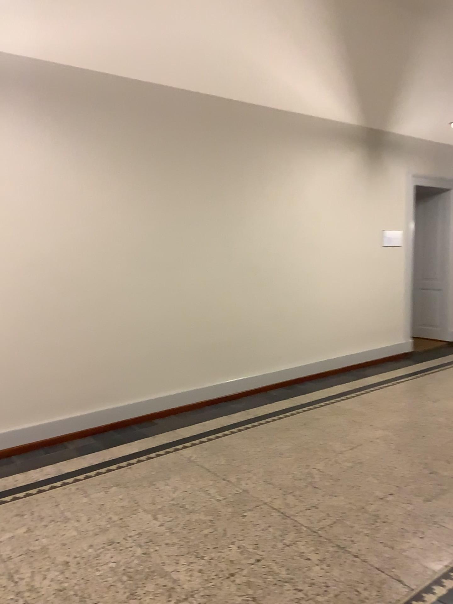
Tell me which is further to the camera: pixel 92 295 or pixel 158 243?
pixel 158 243

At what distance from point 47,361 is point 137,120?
2.19 m

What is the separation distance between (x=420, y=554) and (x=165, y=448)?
1.99 m

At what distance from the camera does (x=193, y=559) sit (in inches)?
98.8

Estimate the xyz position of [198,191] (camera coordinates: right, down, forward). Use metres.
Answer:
(-0.26, -1.01, 4.86)

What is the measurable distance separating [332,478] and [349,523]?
1.80 feet

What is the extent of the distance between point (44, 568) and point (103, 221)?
8.79 feet

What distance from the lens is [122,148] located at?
4340 mm

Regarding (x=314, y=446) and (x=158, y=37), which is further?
(x=158, y=37)

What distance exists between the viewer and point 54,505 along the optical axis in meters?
3.05

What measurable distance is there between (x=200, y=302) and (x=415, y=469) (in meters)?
2.41

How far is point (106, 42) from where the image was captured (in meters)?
4.17

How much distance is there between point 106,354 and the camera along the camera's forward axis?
172 inches

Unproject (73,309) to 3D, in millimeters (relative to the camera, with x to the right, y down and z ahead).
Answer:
(-1260, 113, 4156)

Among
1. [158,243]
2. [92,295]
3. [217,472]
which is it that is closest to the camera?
[217,472]

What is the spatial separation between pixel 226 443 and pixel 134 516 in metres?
1.21

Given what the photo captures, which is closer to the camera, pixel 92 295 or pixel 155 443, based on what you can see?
pixel 155 443

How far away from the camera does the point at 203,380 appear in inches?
196

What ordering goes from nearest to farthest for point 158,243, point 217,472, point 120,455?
point 217,472 → point 120,455 → point 158,243

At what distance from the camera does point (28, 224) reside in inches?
153

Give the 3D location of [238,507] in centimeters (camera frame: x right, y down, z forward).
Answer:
(8, 126, 299)

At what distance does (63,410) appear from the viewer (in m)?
4.15

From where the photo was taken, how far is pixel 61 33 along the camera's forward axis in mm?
3945
